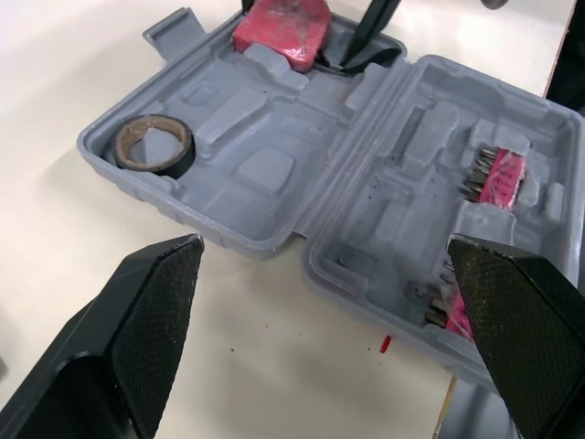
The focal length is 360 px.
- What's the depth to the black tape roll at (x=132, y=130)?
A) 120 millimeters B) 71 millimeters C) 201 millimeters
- C
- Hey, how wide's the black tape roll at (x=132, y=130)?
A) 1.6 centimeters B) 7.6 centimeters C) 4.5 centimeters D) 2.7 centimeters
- C
